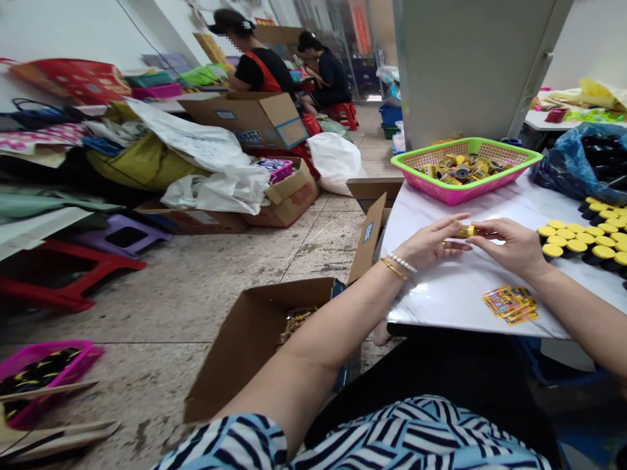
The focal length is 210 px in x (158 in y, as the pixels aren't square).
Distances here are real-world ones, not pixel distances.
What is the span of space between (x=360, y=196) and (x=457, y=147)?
60.3cm

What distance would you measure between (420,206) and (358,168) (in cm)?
133.4

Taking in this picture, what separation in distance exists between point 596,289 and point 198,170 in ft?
6.331

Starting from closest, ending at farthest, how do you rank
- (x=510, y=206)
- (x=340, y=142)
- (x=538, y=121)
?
(x=510, y=206)
(x=538, y=121)
(x=340, y=142)

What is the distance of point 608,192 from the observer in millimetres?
219

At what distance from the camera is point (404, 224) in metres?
0.441

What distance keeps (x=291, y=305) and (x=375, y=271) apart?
25.35 inches

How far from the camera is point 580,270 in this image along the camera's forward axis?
21.4cm

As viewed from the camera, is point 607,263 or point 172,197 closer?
point 607,263

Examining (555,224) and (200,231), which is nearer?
(555,224)

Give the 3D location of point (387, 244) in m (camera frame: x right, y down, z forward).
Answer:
(0.136, 0.026, 0.418)

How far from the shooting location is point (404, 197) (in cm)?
51.5

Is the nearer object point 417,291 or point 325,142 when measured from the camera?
point 417,291

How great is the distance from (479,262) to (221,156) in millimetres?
1601

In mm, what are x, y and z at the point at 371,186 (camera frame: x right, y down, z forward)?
(247, -305, 1003)

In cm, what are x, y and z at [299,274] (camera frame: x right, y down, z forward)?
(-6.3, 29.1, 136.3)

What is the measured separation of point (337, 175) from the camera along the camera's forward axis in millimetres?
1642

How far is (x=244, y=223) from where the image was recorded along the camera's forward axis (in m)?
1.793

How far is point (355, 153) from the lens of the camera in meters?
1.693

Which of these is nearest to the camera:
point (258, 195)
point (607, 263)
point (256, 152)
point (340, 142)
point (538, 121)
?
point (607, 263)

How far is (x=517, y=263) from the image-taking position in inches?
8.15

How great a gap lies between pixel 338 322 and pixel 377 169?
202.4 cm

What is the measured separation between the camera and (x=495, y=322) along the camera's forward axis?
23.1 centimetres
